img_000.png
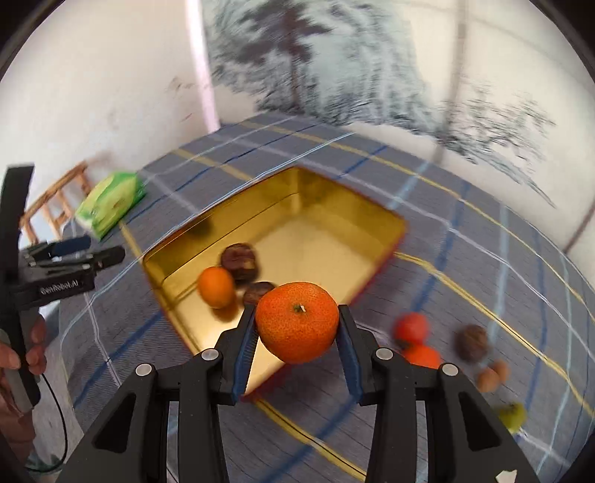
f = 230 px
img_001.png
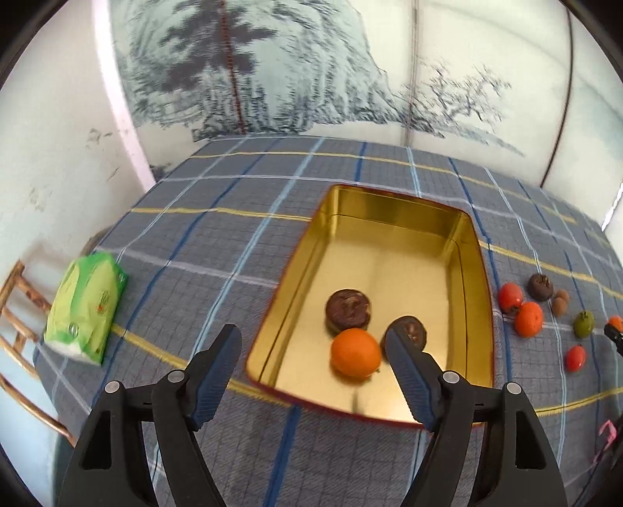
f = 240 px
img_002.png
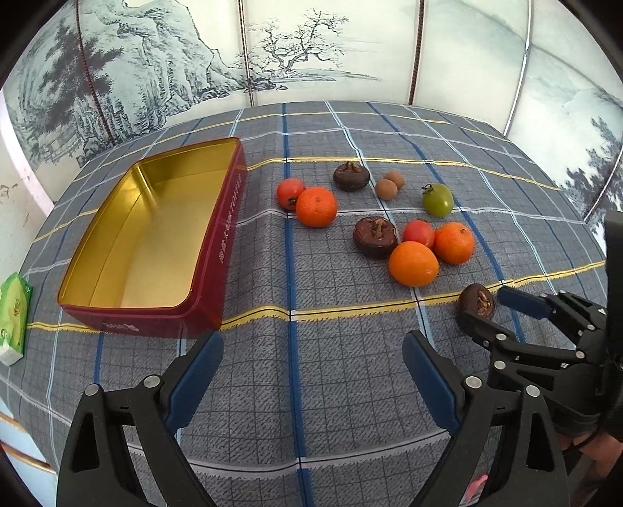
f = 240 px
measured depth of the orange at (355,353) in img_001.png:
16 centimeters.
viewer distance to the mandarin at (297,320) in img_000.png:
9 centimeters.
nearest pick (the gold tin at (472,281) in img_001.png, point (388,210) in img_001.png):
The gold tin at (472,281) in img_001.png.
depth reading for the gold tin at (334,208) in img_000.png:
30 centimeters.
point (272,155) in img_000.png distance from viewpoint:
43 centimeters.
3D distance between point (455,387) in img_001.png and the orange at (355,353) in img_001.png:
10 centimeters.
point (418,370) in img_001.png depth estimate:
7 centimeters.
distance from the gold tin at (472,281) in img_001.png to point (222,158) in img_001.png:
52 centimeters.
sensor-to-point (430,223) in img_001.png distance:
27 centimeters.
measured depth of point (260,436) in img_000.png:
13 centimeters.
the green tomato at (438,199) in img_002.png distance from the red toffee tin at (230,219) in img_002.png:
21 centimeters.
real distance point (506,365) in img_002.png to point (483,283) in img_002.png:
12 centimeters.
